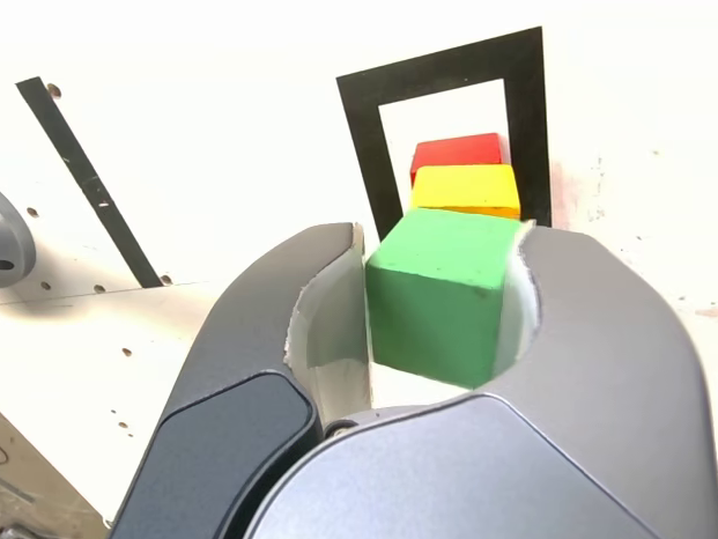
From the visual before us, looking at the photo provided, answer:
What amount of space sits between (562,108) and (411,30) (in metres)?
0.081

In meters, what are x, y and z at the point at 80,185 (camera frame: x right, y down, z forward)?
(-0.185, -0.056, 0.297)

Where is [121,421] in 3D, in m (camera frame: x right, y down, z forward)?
(-0.239, 0.154, 0.452)

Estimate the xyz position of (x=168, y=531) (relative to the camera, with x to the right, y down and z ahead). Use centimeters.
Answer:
(-2.4, 3.3, 5.5)

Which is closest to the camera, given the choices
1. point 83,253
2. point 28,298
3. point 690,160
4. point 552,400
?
point 552,400

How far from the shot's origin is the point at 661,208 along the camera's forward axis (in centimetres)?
23.1

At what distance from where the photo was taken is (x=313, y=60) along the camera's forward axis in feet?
0.738

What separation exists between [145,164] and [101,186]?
4.1cm

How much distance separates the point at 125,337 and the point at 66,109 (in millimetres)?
188

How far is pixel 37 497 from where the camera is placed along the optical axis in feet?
8.043

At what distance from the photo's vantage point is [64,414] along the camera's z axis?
467 mm

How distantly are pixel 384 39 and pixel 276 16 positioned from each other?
0.054 meters

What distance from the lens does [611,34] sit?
0.194 metres

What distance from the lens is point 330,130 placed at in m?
0.243

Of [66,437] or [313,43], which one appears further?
[66,437]

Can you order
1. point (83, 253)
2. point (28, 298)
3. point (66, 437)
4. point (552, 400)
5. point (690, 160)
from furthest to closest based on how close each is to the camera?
point (66, 437) → point (28, 298) → point (83, 253) → point (690, 160) → point (552, 400)

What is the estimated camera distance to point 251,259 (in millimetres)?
303

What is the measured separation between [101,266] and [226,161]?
0.482 feet

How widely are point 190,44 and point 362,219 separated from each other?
13.0 cm

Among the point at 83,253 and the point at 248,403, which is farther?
the point at 83,253

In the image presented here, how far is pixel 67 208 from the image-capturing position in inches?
12.22

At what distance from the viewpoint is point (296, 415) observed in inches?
2.63

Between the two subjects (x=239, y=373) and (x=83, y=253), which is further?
(x=83, y=253)
